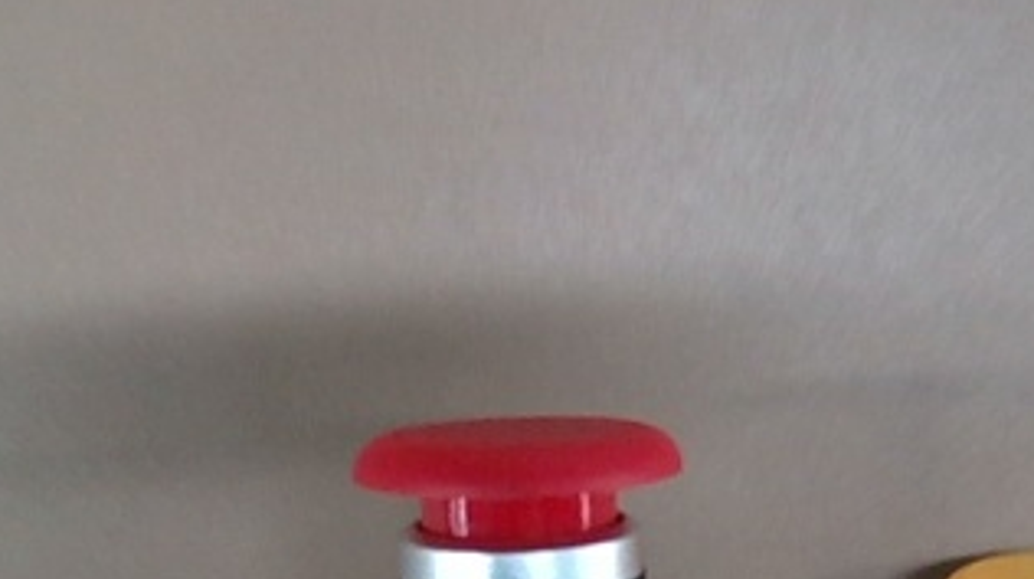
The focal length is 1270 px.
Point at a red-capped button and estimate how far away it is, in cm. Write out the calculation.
Location: (499, 482)
Edges: (385, 490), (675, 473)
Apparent span = √((675 - 385)² + (490 - 473)²) = 290 px
Real span ≈ 3.4 cm
Distance = focal length × real span / apparent span = 1270 × 3.4 / 290 = 14.9 cm
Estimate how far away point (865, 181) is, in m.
0.21
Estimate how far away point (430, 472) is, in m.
0.14
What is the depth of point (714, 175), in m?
0.21
